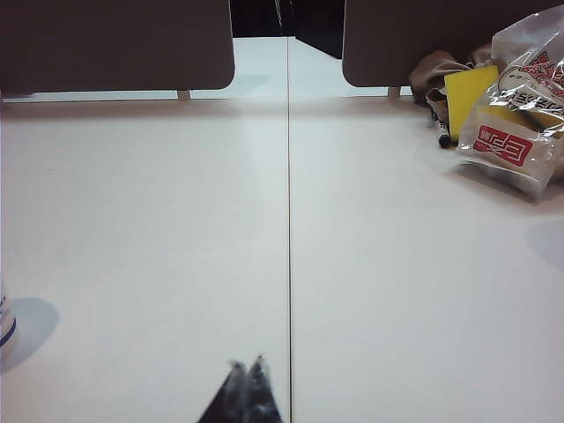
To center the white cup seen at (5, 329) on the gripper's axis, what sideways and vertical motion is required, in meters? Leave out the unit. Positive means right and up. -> -0.187, -0.132
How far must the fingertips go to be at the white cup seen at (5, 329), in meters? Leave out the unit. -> 0.262
